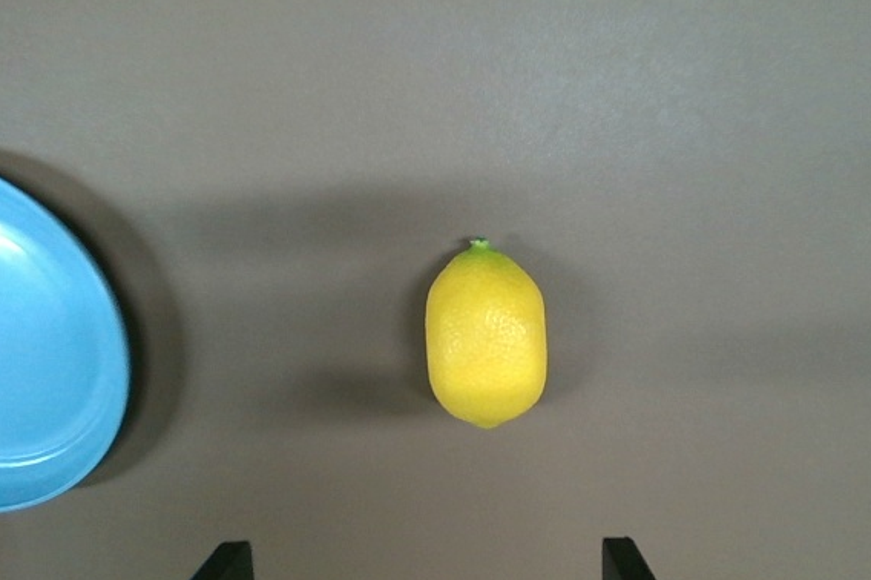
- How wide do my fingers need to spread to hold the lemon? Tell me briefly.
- My estimate is 5.5 cm.
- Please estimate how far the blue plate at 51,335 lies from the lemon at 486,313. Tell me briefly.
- Best guess: 24.1 cm.
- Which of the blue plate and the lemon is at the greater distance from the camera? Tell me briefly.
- Looks like the blue plate.
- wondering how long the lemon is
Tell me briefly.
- It's 9.2 cm long.
